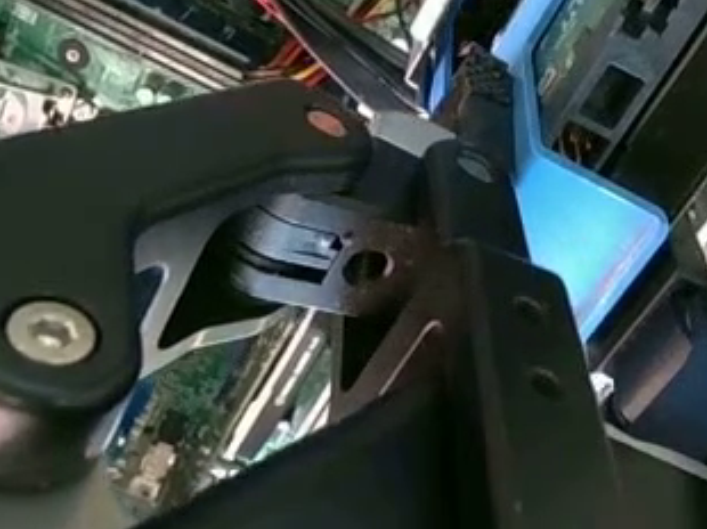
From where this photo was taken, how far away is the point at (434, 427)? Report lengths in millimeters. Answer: It's 79 mm away.
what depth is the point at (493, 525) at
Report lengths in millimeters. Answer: It's 65 mm away.
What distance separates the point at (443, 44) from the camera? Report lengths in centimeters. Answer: Its depth is about 20.1 cm.
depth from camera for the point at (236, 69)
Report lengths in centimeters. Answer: 33.7 cm from the camera.
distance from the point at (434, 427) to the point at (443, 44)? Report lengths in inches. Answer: Best guess: 5.4 in.
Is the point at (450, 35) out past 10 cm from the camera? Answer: yes
